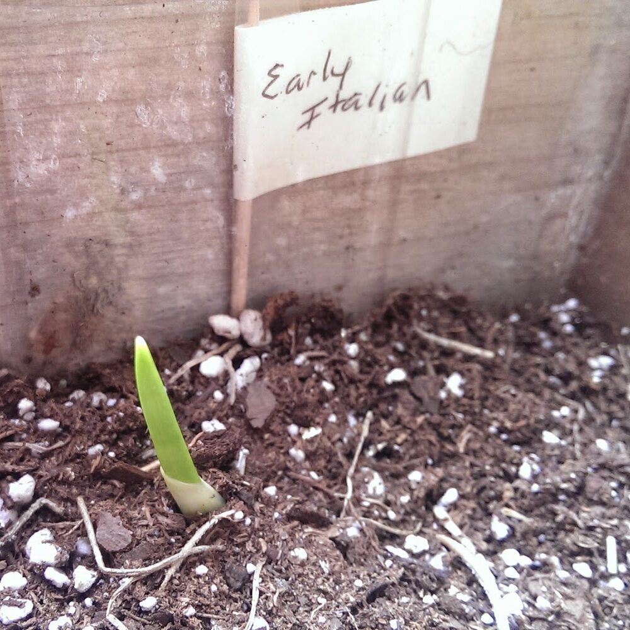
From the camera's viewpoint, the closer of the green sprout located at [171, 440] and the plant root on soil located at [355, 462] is the green sprout.
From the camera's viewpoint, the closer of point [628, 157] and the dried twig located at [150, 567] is the dried twig located at [150, 567].
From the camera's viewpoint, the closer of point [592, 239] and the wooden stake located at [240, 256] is the wooden stake located at [240, 256].
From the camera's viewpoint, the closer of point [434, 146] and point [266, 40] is point [266, 40].
